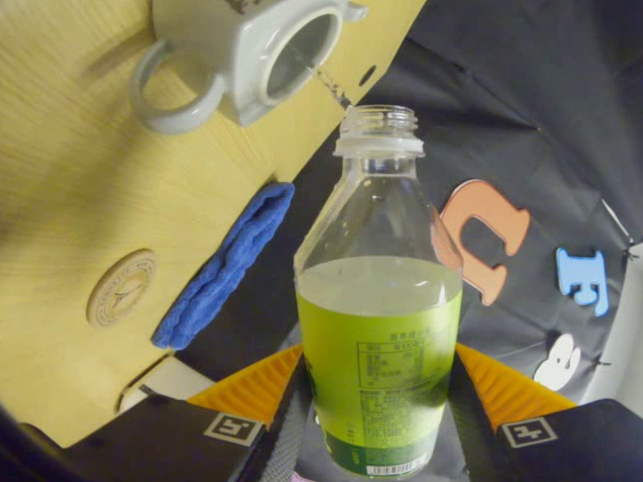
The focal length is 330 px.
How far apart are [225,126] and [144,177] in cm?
10.4

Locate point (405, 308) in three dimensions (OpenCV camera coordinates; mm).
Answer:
(24, 23, 91)

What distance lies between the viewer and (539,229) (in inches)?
33.71

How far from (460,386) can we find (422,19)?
3.204ft

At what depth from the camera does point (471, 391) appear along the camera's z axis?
9.2 centimetres

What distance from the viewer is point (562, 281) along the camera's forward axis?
2.829 feet

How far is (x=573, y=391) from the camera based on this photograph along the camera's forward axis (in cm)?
81.6

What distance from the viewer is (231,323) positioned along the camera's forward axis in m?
0.635

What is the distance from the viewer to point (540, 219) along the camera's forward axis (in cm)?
85.8

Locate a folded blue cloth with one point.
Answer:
(225, 266)

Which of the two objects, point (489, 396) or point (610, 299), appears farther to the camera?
point (610, 299)

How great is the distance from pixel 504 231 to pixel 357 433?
894mm

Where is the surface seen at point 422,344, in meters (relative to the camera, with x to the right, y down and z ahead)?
(0.031, 0.039, 0.094)

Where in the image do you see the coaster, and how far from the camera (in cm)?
(123, 288), 27.5 cm

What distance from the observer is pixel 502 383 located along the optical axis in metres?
0.088

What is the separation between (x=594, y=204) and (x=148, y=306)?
1.500 m

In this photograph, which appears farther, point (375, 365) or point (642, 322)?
point (642, 322)

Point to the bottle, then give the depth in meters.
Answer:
(377, 308), 0.092 meters

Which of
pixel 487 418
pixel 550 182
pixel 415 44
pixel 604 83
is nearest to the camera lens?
pixel 487 418

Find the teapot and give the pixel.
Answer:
[240,41]

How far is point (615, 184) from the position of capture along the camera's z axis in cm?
81.2
